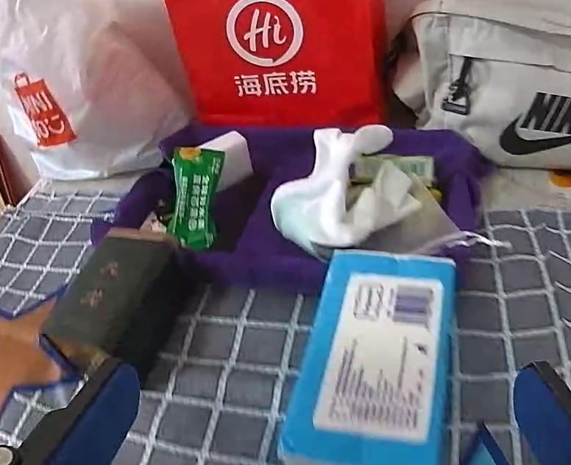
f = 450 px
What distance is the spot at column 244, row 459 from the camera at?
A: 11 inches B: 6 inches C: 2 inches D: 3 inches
A: 11 inches
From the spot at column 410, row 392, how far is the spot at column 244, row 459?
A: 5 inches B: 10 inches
A: 5 inches
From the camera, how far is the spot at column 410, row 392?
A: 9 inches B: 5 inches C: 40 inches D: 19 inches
A: 9 inches
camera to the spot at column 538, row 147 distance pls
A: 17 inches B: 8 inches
A: 17 inches
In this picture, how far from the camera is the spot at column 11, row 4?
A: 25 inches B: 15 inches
B: 15 inches
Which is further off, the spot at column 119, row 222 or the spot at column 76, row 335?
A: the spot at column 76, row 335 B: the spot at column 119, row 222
B: the spot at column 119, row 222
